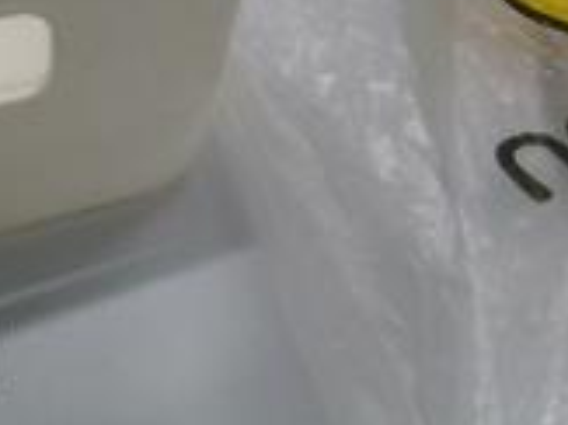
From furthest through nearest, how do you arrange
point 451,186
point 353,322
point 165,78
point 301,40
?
point 301,40 → point 451,186 → point 353,322 → point 165,78

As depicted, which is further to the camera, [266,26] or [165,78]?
[266,26]

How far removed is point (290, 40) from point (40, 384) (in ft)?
0.54

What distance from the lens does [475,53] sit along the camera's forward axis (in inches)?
11.85

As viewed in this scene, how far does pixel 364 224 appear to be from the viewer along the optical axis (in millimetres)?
230

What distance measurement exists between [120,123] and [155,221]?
0.127ft

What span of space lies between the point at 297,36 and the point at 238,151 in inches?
2.80

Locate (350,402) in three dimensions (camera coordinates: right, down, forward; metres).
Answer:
(0.016, 0.047, 0.188)

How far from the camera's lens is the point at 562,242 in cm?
23.9

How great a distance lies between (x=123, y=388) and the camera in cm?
17.8

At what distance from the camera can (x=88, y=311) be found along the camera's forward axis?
191 mm

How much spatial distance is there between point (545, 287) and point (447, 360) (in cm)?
4.4

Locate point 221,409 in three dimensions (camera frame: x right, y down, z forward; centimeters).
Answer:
(-1.5, 4.7, 18.0)

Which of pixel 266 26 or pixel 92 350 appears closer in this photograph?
pixel 92 350

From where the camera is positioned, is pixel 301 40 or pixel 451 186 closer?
pixel 451 186

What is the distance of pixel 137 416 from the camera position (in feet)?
0.57

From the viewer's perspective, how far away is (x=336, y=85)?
27.2 centimetres

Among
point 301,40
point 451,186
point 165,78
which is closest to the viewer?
point 165,78

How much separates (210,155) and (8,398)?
99mm

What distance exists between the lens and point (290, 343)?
19.6 centimetres

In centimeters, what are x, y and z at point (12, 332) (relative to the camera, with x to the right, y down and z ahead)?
(-6.7, 3.0, 18.2)

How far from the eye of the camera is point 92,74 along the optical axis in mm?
168

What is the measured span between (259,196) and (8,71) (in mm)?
93
